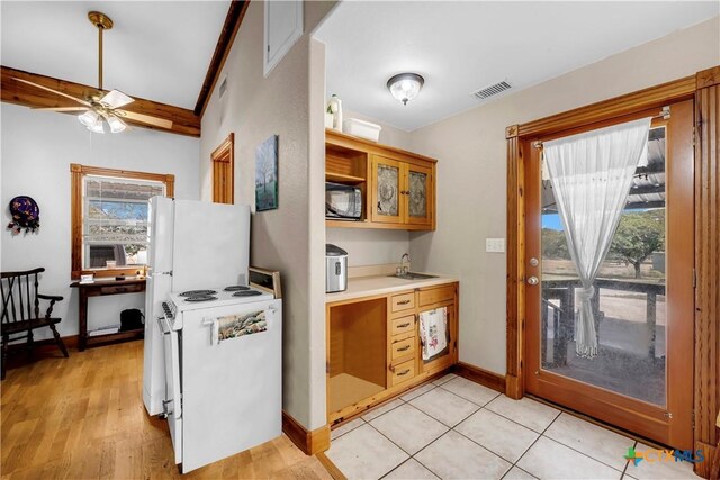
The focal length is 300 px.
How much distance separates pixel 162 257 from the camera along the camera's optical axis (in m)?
2.11

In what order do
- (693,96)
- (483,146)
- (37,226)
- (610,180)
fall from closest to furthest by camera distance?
(693,96) < (610,180) < (483,146) < (37,226)

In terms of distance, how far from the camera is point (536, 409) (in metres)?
2.30

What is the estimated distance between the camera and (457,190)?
117 inches

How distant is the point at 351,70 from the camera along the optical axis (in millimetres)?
2291

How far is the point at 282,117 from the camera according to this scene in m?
2.11

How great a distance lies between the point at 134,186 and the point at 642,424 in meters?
5.81

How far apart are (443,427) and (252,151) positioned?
8.49 ft

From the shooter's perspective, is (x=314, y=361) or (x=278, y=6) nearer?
(x=314, y=361)

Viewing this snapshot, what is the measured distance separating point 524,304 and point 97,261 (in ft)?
16.7

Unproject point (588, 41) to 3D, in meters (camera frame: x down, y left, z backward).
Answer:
(-1.26, -1.44, -1.92)

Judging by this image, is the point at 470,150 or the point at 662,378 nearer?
the point at 662,378

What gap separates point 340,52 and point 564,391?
2946 millimetres

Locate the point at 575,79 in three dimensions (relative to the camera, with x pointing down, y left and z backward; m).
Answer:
(-1.17, -1.57, -2.21)

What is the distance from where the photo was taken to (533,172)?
2482mm

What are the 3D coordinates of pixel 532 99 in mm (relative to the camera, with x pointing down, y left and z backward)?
(-1127, -1384, -2438)

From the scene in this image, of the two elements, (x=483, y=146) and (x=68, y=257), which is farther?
(x=68, y=257)

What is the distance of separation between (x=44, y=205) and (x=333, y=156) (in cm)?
360

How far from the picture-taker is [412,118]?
313cm

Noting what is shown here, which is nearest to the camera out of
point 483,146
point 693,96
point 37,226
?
point 693,96

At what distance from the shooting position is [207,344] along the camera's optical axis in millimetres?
1688

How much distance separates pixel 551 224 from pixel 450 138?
4.07ft

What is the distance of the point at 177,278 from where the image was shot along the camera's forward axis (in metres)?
2.14
